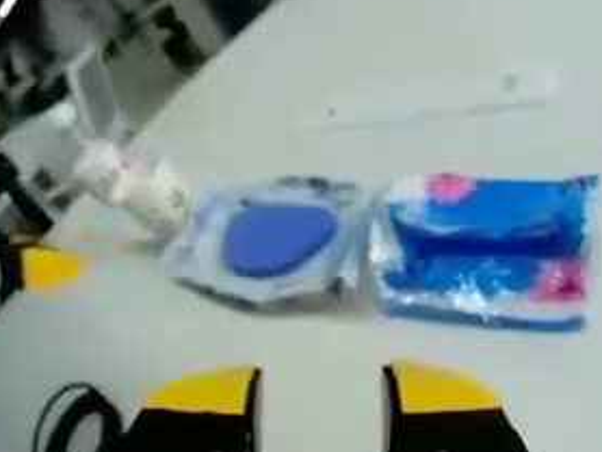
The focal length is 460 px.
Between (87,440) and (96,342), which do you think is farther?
(96,342)

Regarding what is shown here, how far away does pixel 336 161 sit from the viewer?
1.385ft

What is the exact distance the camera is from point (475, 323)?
23.8 cm

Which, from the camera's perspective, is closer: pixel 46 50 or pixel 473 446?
pixel 473 446

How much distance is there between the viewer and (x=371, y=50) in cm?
56.5

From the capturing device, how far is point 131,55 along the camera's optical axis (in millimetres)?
4331

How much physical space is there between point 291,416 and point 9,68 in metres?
5.213

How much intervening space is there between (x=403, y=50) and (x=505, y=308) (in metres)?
0.388

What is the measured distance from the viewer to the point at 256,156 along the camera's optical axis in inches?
20.21

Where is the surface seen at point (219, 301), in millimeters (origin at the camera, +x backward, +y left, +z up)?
(-365, 65, -62)

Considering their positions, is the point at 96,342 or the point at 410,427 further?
the point at 96,342

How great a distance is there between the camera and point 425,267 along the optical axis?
0.271 meters

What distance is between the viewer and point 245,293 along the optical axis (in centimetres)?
33.6

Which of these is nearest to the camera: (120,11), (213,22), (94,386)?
(94,386)

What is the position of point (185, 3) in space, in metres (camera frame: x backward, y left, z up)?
(-3.923, 1.132, 2.108)

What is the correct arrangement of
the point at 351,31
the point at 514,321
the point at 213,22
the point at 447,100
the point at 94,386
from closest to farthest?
the point at 514,321
the point at 94,386
the point at 447,100
the point at 351,31
the point at 213,22

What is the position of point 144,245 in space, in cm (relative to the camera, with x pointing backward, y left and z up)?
(-49.8, 17.7, -2.5)

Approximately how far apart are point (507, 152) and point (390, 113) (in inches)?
5.80

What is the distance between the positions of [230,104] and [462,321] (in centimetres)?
54.3

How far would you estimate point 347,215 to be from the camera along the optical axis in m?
0.345

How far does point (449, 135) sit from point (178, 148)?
43.2 centimetres

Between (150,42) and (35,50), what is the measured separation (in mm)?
1334

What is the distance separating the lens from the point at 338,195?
0.367 metres
